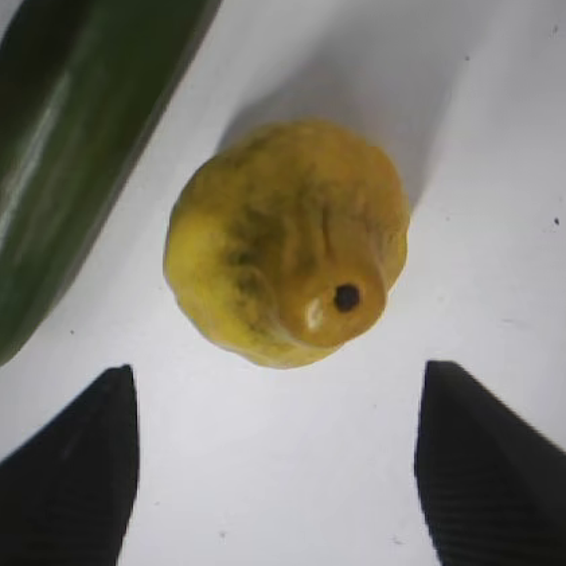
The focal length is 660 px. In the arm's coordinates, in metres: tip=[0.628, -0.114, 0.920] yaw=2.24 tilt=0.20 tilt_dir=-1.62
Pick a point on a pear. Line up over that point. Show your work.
Pear: at (287, 244)
Where the gripper would land: (295, 340)
Offset right in the picture ≈ -0.003 m
Offset up in the picture ≈ 0.020 m
Picture right, in the arm's axes = (cos(yaw), sin(yaw)) = (cos(2.24), sin(2.24)) = (-0.620, 0.784)
Picture up, in the arm's axes = (-sin(yaw), cos(yaw)) = (-0.784, -0.620)
Move = offset right · picture right + offset up · picture up = -0.003 · (-0.620, 0.784) + 0.020 · (-0.784, -0.620) = (-0.014, -0.015) m
New position = tip + move = (0.628, -0.114) + (-0.014, -0.015) = (0.614, -0.129) m
Distance to move = √((-0.014)² + (-0.015)²) = 0.021 m
Lined up before moving (within 0.02 m)? 0.021 ≥ 0.02, so no
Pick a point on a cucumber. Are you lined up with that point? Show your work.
Cucumber: at (51, 163)
Where the gripper would land: (295, 340)
Offset right in the picture ≈ -0.079 m
Offset up in the picture ≈ 0.033 m
Picture right, in the arm's axes = (cos(yaw), sin(yaw)) = (cos(2.24), sin(2.24)) = (-0.620, 0.784)
Picture up, in the arm's axes = (-sin(yaw), cos(yaw)) = (-0.784, -0.620)
Move = offset right · picture right + offset up · picture up = -0.079 · (-0.620, 0.784) + 0.033 · (-0.784, -0.620) = (0.023, -0.082) m
New position = tip + move = (0.628, -0.114) + (0.023, -0.082) = (0.651, -0.196) m
Distance to move = √(0.023² + (-0.082)²) = 0.085 m
Lined up (within 0.02 m)? 0.085 ≥ 0.02, so no
